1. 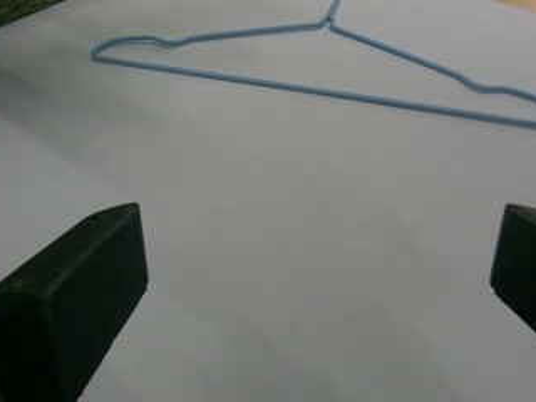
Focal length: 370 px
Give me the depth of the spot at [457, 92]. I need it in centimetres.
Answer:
28.8 centimetres
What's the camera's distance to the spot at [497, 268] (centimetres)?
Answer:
8.8 centimetres
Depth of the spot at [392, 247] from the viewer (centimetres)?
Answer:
21.1 centimetres
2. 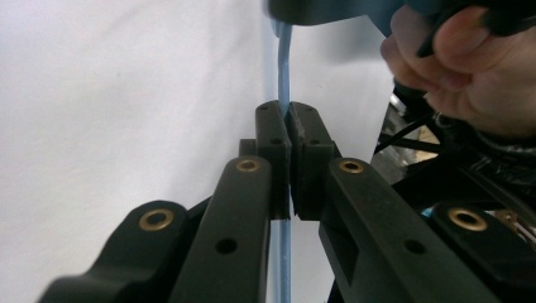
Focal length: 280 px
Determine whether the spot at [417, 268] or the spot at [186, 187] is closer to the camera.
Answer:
the spot at [417, 268]
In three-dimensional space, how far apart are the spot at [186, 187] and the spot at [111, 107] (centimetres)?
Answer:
7.2 centimetres
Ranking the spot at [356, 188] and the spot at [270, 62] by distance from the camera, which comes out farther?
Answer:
the spot at [270, 62]
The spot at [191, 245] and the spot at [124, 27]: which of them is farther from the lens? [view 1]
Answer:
the spot at [124, 27]
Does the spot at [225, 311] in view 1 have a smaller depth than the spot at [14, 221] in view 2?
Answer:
no
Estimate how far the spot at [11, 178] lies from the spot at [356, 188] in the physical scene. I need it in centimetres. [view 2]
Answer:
17.2 centimetres
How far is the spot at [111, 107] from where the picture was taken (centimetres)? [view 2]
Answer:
18.0 centimetres
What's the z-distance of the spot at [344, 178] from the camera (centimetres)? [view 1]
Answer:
24.2 centimetres
